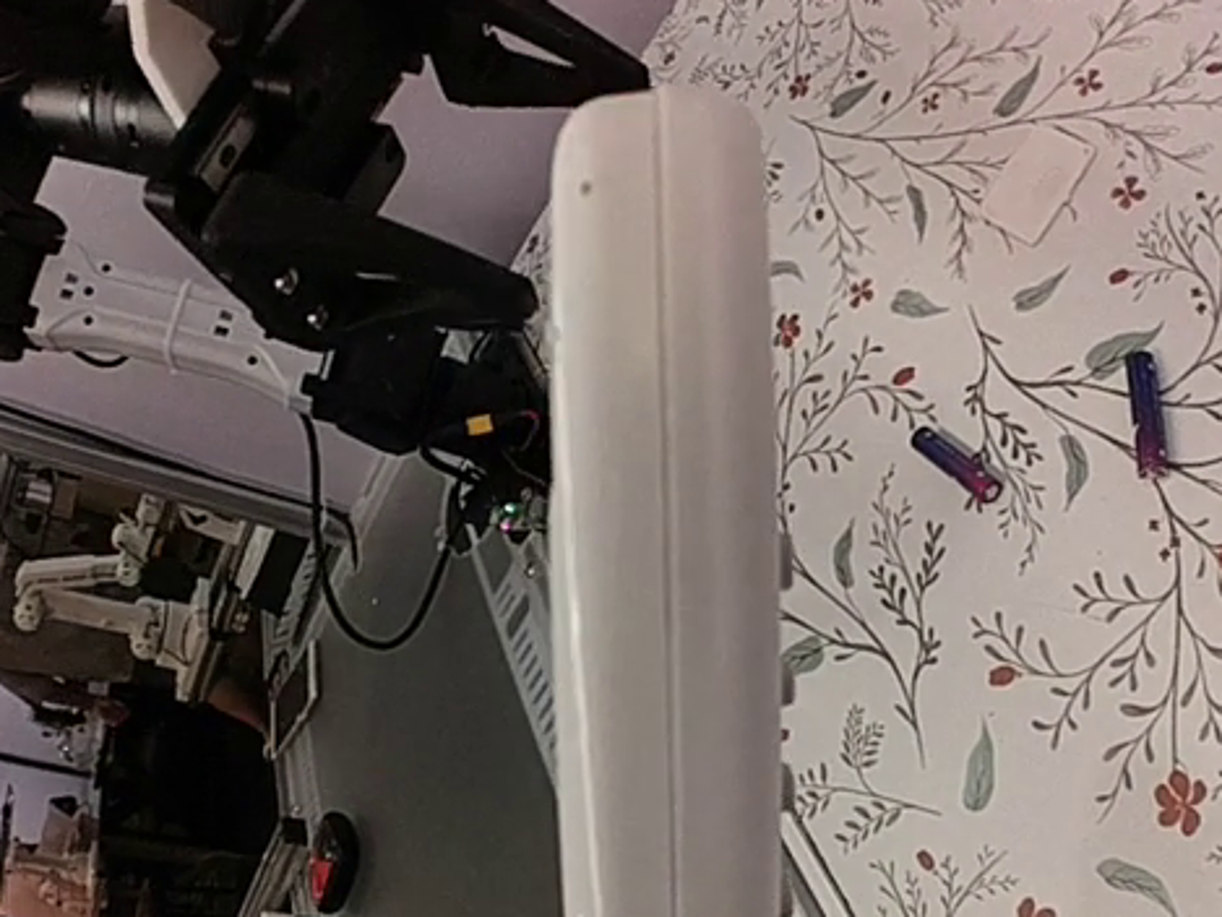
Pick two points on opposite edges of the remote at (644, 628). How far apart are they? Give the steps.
True size ≈ 1.6 cm
Edge pixels: (552, 630), (778, 626)
Size in the image = √((778 - 552)² + (630 - 626)²) = 226 px
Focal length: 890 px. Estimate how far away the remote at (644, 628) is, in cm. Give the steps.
Depth = focal length × true size / size in the image = 890 × 1.6 / 226 = 6.3 cm
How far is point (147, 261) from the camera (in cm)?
65.3
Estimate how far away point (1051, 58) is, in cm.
32.1
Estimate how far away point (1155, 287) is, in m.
0.268
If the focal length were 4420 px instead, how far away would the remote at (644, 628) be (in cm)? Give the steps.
Depth = focal length × true size / size in the image = 4420 × 1.6 / 226 = 31.3 cm
